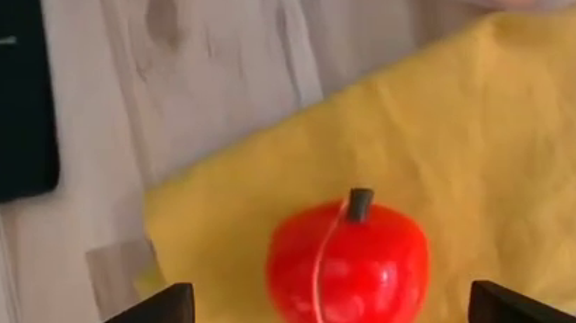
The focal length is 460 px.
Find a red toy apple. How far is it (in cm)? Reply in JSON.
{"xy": [349, 249], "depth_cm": 15.2}
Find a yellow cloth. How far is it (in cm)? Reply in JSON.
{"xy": [540, 136], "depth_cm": 17.7}
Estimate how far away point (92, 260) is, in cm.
22.4
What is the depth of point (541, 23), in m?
0.172
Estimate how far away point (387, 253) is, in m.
0.152
